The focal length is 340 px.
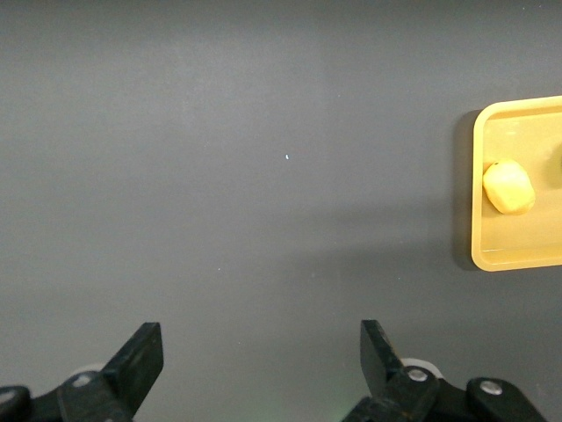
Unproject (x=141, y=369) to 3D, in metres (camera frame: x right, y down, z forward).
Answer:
(-0.054, 0.059, 0.129)

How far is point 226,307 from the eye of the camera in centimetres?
59.8

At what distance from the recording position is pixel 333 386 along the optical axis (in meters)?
0.632

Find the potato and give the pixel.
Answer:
[508,186]

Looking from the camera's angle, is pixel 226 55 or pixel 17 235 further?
pixel 17 235

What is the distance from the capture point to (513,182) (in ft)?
1.627

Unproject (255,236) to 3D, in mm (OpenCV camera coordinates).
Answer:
(-46, 35, 569)

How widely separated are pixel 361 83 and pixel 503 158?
256mm

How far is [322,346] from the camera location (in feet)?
2.015

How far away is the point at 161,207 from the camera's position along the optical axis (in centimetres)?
56.0

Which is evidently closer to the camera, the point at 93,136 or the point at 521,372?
the point at 93,136

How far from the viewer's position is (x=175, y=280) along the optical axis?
0.588 meters

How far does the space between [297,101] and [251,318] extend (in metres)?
0.375

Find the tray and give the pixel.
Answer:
[482, 188]

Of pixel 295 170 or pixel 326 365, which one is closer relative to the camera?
pixel 295 170

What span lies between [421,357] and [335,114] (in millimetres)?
458

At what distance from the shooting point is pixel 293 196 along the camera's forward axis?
554 mm

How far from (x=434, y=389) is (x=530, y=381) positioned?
718 mm

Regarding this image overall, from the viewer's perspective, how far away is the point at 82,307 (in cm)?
60.1
